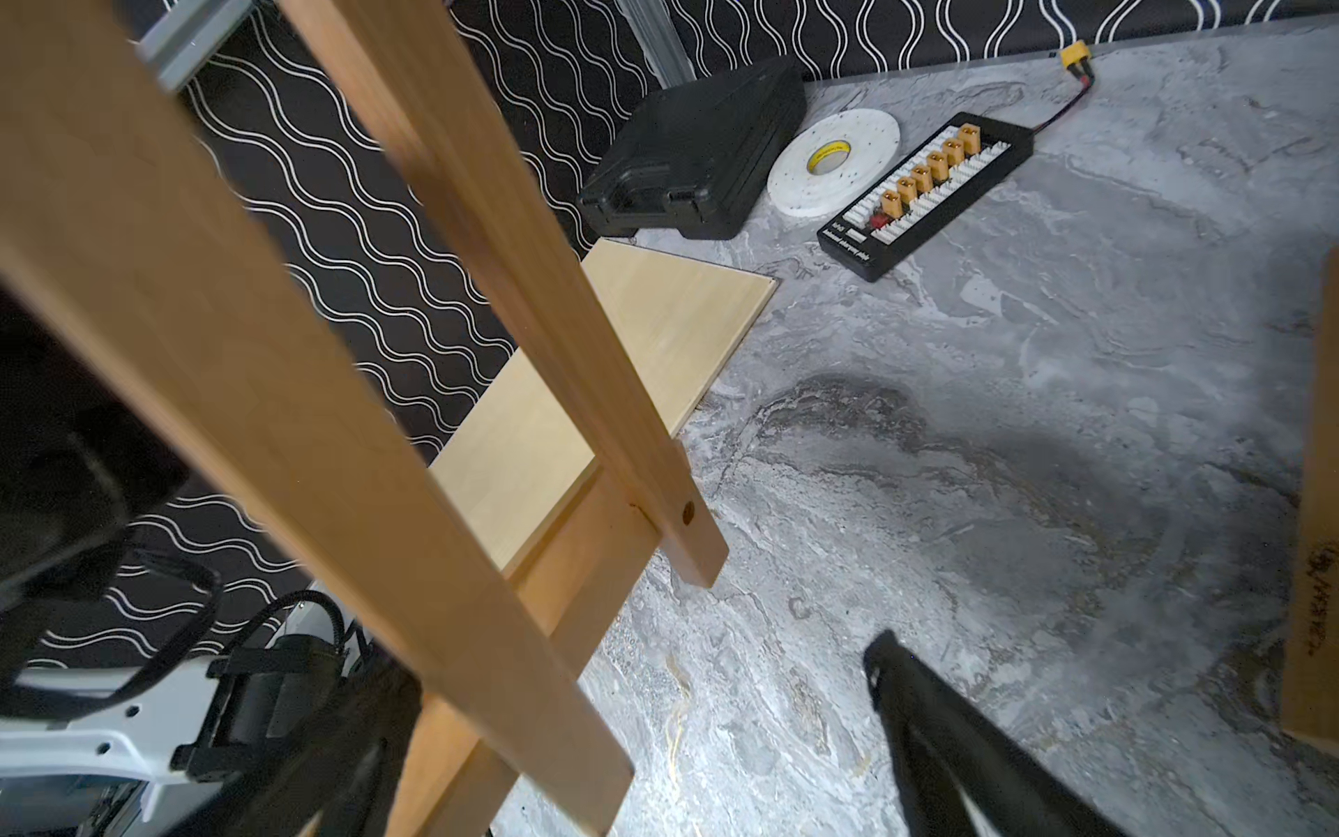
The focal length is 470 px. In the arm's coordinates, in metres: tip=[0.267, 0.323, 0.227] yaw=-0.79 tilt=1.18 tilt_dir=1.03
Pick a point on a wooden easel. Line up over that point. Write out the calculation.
Wooden easel: pixel (137, 257)
Where the gripper would land: (863, 750)
Offset right in the picture ≈ -0.015 m
Offset up in the picture ≈ 0.029 m
Picture right, in the arm's axes = (cos(yaw), sin(yaw)) = (cos(-0.79), sin(-0.79)) = (0.704, -0.710)
Picture up, in the arm's axes = (-sin(yaw), cos(yaw)) = (0.710, 0.704)
Move = offset right * picture right + offset up * picture up = -0.015 * (0.704, -0.710) + 0.029 * (0.710, 0.704) = (0.010, 0.031) m
Target = tip + move = (0.267, 0.323) + (0.010, 0.031) = (0.277, 0.354) m
Distance to move = sqrt(0.010^2 + 0.031^2) = 0.033 m
Lined up before moving (within 0.02 m)? 0.033 >= 0.02, so no
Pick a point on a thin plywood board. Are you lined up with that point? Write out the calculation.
Thin plywood board: pixel (513, 463)
Where the gripper would land: (863, 750)
Offset right in the picture ≈ -0.295 m
Offset up in the picture ≈ 0.245 m
Picture right, in the arm's axes = (cos(yaw), sin(yaw)) = (cos(-0.79), sin(-0.79)) = (0.704, -0.710)
Picture up, in the arm's axes = (-sin(yaw), cos(yaw)) = (0.710, 0.704)
Move = offset right * picture right + offset up * picture up = -0.295 * (0.704, -0.710) + 0.245 * (0.710, 0.704) = (-0.034, 0.382) m
Target = tip + move = (0.267, 0.323) + (-0.034, 0.382) = (0.233, 0.705) m
Distance to move = sqrt((-0.034)^2 + 0.382^2) = 0.384 m
Lined up (within 0.02 m)? 0.384 >= 0.02, so no
